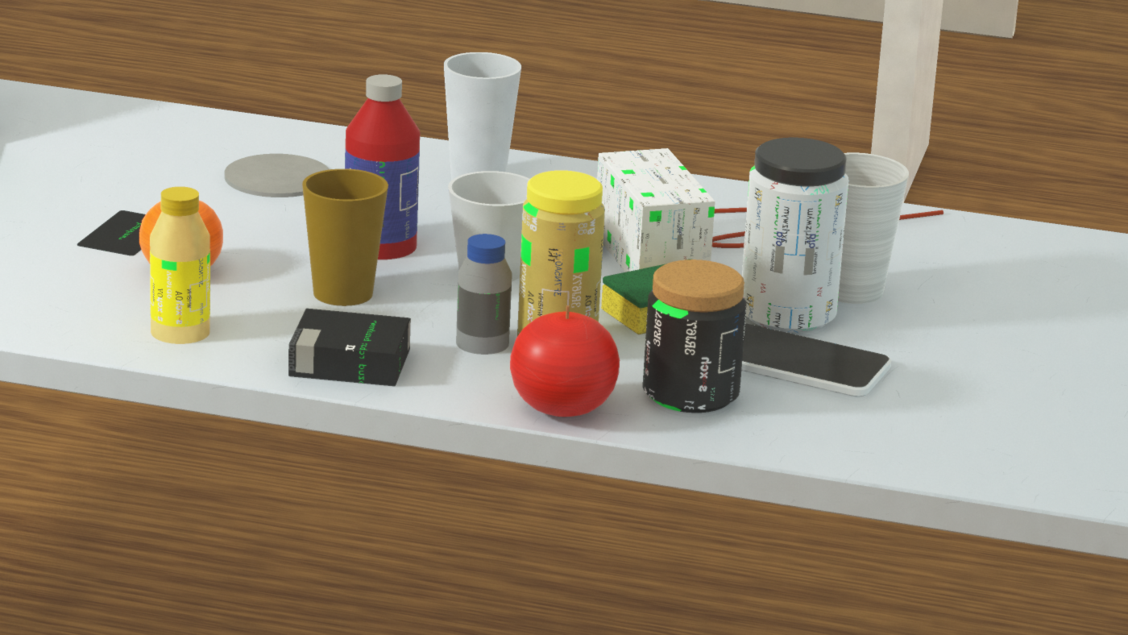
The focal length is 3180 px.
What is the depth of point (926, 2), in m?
4.409
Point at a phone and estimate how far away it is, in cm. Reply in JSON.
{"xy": [812, 361], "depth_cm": 253.4}
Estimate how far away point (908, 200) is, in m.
4.519
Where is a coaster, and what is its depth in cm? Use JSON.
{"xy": [271, 174], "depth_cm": 285.4}
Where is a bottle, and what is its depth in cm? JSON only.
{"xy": [180, 270], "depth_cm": 250.1}
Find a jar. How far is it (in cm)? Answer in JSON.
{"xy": [561, 246], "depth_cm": 248.7}
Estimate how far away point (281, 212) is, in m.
2.785
